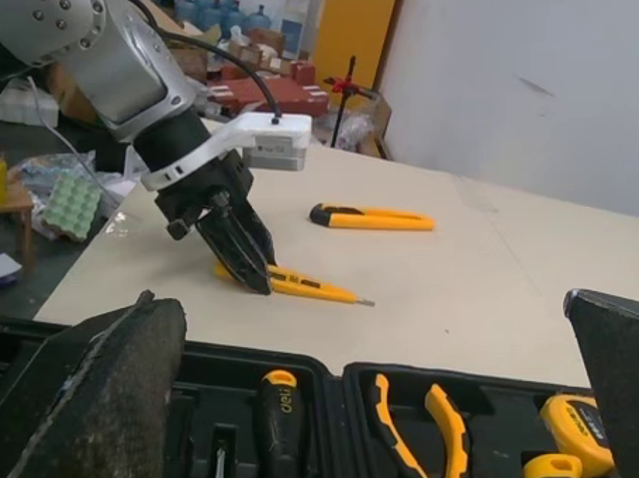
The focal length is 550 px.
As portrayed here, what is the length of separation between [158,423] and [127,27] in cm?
31.4

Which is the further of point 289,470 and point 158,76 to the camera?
point 158,76

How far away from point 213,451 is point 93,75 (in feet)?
0.771

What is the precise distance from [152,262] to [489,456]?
272 mm

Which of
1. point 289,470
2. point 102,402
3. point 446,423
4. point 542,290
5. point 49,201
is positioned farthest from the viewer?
point 49,201

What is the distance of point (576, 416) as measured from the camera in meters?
0.311

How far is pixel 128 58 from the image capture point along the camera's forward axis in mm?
341

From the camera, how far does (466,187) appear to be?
78.5 cm

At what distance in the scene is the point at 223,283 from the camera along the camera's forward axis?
41.6 cm

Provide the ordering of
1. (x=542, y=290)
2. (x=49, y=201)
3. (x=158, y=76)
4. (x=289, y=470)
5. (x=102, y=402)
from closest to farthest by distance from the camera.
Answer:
(x=102, y=402)
(x=289, y=470)
(x=158, y=76)
(x=542, y=290)
(x=49, y=201)

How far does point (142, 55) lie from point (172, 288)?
0.156m

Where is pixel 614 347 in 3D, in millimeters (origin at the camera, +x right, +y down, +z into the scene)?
(46, 17, 82)

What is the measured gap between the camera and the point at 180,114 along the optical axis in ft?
1.222

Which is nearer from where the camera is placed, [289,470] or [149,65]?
[289,470]

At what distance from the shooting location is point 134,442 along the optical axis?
73 mm

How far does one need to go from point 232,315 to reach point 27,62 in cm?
19.9

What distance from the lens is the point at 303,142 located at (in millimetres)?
377

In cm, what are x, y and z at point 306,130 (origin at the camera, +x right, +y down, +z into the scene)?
(-0.9, -7.4, 37.6)

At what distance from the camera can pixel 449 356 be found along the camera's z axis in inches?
15.81

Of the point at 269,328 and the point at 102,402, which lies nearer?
the point at 102,402

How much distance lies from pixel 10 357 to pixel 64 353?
0.840 feet

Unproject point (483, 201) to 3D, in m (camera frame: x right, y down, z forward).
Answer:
(0.223, -0.051, 0.742)

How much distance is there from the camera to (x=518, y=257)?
1.962 feet
